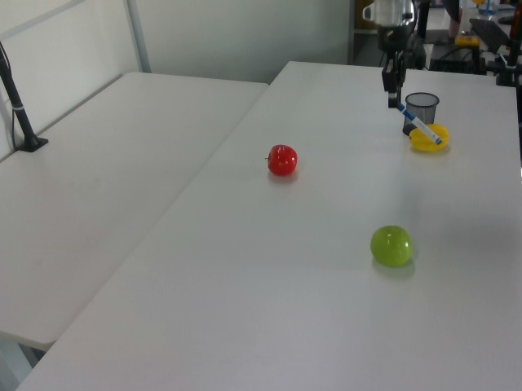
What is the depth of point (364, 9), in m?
1.081
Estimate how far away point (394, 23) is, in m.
0.999
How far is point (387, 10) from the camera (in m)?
0.992
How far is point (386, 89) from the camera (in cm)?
106.8
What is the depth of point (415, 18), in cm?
100.6
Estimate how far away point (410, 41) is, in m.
1.028
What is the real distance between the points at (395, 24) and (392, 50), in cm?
5.1
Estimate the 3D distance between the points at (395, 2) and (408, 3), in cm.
2.6
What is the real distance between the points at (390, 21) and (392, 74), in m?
0.104
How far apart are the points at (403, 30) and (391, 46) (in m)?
0.036
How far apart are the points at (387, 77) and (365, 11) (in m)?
0.163
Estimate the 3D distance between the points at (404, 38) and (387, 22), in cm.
5.1
